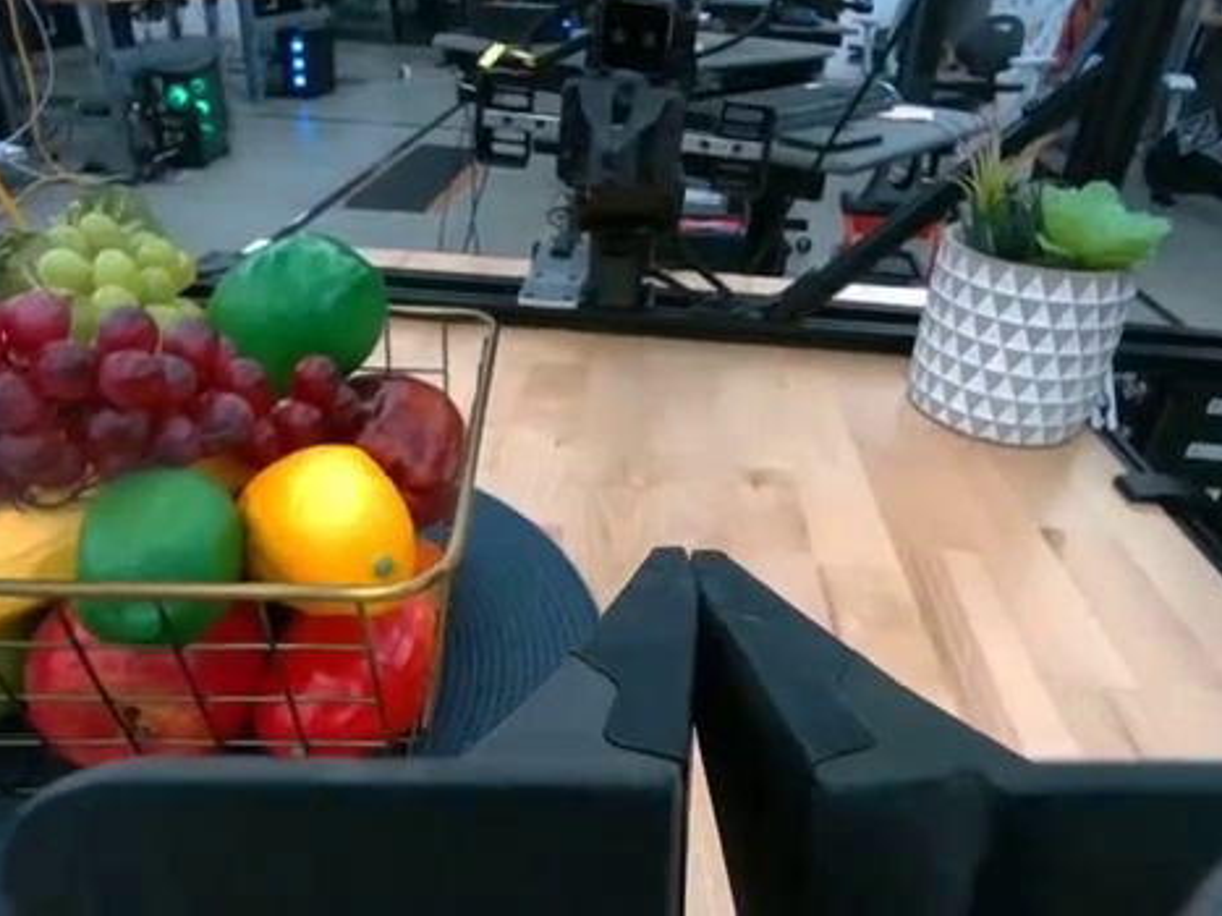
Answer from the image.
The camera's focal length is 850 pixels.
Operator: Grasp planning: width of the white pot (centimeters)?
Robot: Roughly 12.8 cm.
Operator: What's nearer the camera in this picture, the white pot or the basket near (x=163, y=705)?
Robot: Should be the basket.
